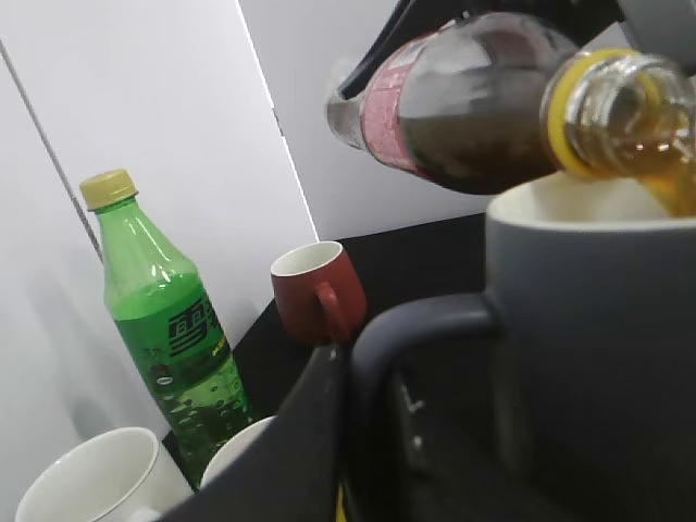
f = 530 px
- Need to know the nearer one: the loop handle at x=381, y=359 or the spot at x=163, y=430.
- the loop handle at x=381, y=359
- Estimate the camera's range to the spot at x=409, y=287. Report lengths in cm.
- roughly 55.3 centimeters
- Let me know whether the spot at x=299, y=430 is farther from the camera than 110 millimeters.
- no
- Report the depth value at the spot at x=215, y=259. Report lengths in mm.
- roughly 557 millimeters
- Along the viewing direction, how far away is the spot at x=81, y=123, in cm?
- roughly 43.2 centimeters
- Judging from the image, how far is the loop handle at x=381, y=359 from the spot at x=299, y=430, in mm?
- roughly 23 millimeters
